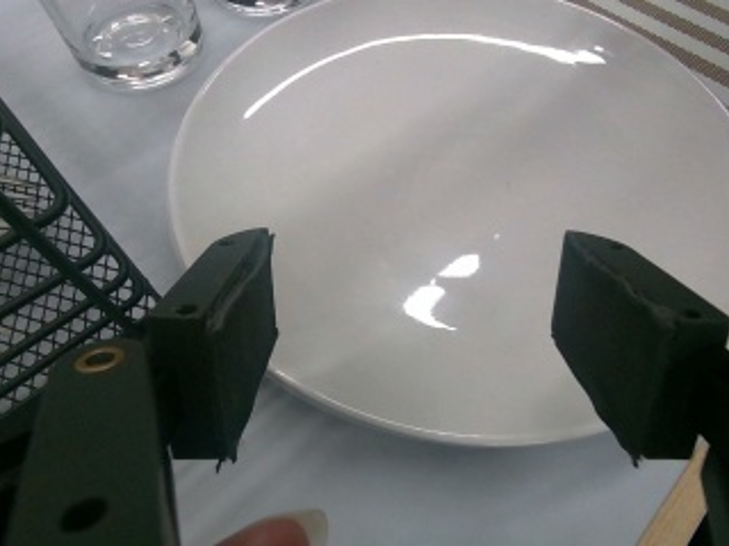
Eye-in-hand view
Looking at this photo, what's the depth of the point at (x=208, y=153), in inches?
Depth: 7.2 in.
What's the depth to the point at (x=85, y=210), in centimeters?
It's roughly 11.3 cm from the lens.
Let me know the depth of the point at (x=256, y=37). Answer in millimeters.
About 205 mm from the camera.
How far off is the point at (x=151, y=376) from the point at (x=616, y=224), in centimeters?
They're about 16.5 cm apart.
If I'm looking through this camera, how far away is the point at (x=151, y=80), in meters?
I'd say 0.222 m.
